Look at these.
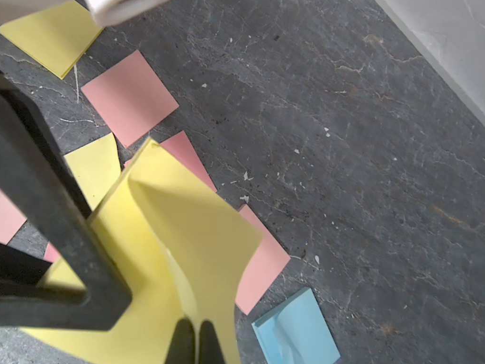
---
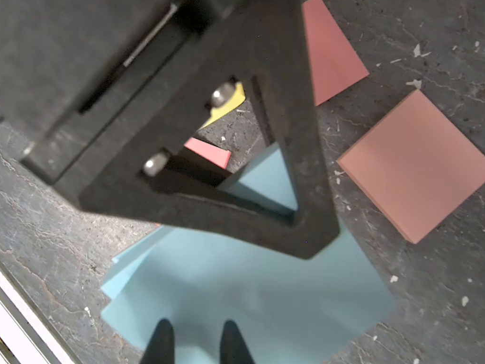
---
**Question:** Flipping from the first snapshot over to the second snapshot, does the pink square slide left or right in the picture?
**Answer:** Right.

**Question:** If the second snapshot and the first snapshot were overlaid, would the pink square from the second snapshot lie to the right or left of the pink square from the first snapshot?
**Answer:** Right.

